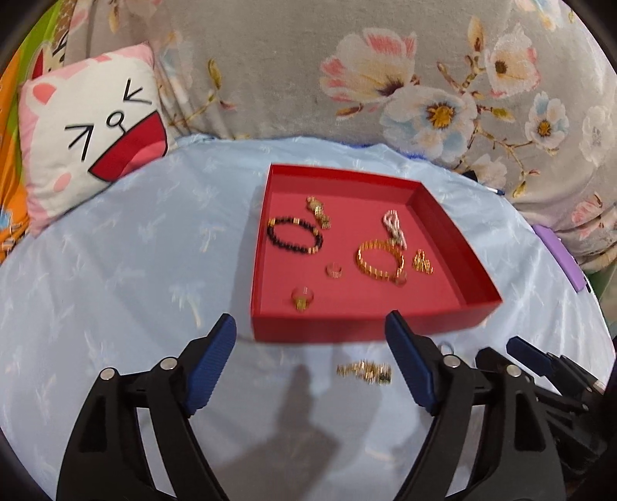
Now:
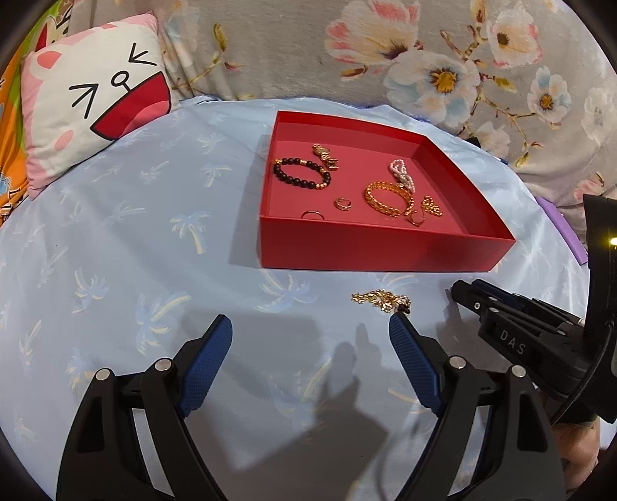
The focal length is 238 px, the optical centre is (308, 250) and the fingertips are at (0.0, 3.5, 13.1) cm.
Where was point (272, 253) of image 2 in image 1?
[263, 335]
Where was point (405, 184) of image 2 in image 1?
[397, 240]
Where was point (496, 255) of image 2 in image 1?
[483, 315]
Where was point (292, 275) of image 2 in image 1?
[284, 350]
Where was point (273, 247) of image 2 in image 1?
[266, 332]
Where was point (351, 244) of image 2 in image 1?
[335, 329]
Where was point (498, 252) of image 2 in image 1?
[486, 310]
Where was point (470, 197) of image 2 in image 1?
[462, 252]
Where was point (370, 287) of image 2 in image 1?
[354, 358]
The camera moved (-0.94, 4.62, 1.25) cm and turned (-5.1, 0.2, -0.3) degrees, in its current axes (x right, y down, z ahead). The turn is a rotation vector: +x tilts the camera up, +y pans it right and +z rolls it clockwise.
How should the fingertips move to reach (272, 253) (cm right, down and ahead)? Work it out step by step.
In image 1: (263, 335)
Lens distortion: too large to triangulate
Depth ~ 16.0 cm
Right of the camera = (x - centre x) * depth / focal length = (272 - 308) * 16.0 / 238 = -2.4 cm
Down from the camera = (y - centre y) * depth / focal length = (253 - 250) * 16.0 / 238 = 0.2 cm
Offset = (right, down, depth) - fingertips = (-2.4, 0.2, 16.0) - (0.0, 3.5, 13.1) = (-2.4, -3.3, 2.9) cm
Between the fingers? no
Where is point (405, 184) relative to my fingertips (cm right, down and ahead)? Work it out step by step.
In image 1: (397, 240)
Lens distortion: too large to triangulate
Depth ~ 27.6 cm
Right of the camera ~ 12.3 cm
Down from the camera ~ -8.4 cm
Offset = (right, down, depth) - fingertips = (12.3, -8.4, 27.6) - (0.0, 3.5, 13.1) = (12.3, -11.9, 14.5) cm
Between the fingers? no
